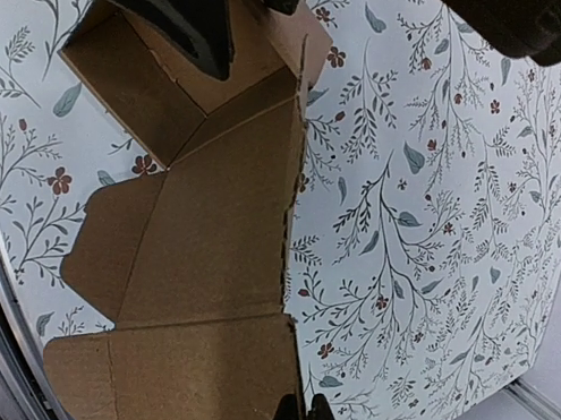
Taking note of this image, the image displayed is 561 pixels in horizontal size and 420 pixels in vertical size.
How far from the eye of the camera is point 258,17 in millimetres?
149

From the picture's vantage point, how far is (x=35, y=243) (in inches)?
9.81

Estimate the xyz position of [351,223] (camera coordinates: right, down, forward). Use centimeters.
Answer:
(6.3, 1.2, 33.9)

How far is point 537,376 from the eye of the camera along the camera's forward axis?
1.923ft

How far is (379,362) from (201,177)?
33.0 cm

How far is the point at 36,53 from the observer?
213 millimetres

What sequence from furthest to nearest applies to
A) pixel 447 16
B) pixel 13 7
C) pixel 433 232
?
pixel 433 232, pixel 447 16, pixel 13 7

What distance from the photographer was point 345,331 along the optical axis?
1.236ft

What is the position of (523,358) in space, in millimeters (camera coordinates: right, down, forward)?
(432, 268, 563)

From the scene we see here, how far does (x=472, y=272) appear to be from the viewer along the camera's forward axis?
42.3 cm

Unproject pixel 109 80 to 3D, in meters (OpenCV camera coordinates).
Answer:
(-0.102, -0.076, 0.206)

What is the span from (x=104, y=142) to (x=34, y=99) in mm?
61

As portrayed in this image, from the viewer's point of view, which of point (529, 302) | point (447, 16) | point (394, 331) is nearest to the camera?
point (447, 16)

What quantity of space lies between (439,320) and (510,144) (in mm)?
227

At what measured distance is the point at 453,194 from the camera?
37.4 centimetres

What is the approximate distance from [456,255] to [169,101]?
1.112 ft

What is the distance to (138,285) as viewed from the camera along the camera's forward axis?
0.556ft

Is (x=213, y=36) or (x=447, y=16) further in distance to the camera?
(x=447, y=16)

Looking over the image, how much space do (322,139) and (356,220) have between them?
81 millimetres

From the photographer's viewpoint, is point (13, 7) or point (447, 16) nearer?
point (13, 7)

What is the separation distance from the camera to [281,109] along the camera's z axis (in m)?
0.174

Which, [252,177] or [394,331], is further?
[394,331]

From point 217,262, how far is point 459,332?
1.395 feet
